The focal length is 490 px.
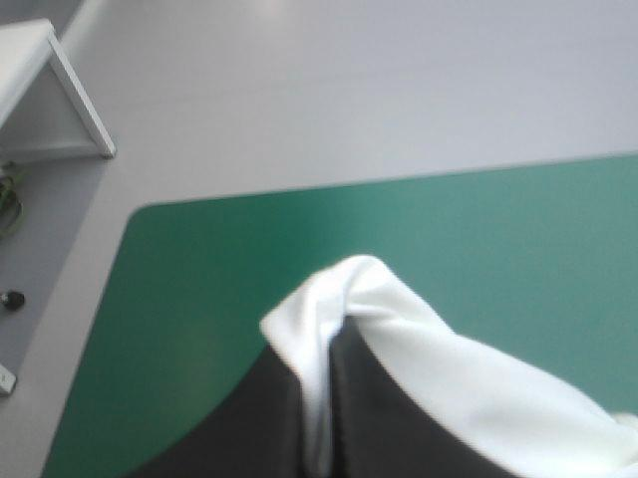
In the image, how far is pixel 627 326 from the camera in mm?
559

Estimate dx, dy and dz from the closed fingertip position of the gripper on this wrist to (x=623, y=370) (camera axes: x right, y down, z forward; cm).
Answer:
(32.4, 13.4, 40.5)

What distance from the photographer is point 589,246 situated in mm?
641

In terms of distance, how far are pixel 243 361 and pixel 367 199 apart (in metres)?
0.305

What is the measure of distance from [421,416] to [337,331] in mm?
31

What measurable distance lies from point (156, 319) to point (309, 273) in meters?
0.213

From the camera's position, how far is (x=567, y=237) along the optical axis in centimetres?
65.4

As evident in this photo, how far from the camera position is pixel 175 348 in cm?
62.4

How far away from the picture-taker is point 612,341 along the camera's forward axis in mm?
550

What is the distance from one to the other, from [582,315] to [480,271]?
121 millimetres

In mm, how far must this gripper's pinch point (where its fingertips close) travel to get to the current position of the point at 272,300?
539

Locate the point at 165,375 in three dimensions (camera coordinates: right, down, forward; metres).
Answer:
(-0.179, 0.195, 0.598)

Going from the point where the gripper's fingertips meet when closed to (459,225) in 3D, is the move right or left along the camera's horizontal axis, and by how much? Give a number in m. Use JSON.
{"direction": "right", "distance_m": 0.201}

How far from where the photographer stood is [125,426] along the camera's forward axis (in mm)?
564

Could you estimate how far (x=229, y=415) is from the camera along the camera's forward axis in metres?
0.074

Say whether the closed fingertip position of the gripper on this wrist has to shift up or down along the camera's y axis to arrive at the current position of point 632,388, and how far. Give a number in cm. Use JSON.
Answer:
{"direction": "down", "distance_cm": 14.8}

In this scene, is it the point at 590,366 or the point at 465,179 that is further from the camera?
the point at 465,179

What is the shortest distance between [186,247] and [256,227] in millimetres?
108

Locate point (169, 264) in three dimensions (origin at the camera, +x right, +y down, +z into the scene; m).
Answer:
(-0.212, 0.073, 0.722)

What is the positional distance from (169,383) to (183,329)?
0.241ft

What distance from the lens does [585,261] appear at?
626 millimetres

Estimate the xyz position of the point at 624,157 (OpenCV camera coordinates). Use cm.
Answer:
(45.7, -8.4, 73.6)

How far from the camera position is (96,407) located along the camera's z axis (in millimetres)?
584
